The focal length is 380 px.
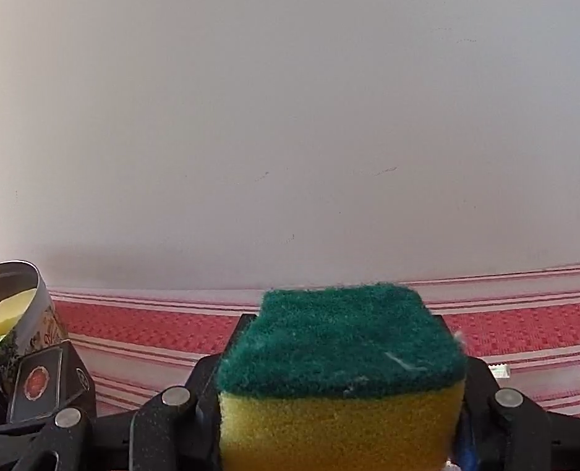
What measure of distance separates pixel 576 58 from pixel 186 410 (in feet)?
1.151

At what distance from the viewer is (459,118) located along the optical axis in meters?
0.275

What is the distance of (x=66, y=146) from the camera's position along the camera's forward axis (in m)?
0.367

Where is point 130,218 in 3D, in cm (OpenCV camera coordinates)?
(-17.2, -1.6, 38.7)

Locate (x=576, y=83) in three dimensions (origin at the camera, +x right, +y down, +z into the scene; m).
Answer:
(0.237, -0.127, 0.236)

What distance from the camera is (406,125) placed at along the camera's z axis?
0.287 meters

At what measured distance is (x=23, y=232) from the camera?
446mm

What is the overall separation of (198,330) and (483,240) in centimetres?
26.9

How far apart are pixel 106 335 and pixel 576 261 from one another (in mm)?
467

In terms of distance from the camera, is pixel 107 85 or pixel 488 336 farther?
pixel 107 85

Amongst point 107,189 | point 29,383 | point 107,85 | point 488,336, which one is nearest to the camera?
point 29,383

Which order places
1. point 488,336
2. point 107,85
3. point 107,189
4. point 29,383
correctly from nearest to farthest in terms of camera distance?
point 29,383, point 488,336, point 107,85, point 107,189

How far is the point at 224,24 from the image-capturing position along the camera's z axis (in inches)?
10.94

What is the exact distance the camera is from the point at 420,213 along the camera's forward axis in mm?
319

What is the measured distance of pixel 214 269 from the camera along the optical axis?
389 mm

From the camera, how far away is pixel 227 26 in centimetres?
27.8

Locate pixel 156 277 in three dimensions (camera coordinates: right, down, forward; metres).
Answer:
(-0.151, 0.048, 0.412)

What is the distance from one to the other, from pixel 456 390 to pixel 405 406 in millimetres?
12

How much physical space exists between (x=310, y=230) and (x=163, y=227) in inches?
6.03

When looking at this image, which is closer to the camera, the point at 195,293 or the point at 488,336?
the point at 488,336

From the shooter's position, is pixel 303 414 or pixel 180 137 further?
pixel 180 137

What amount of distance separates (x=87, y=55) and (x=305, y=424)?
0.384 m

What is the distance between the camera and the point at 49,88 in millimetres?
340
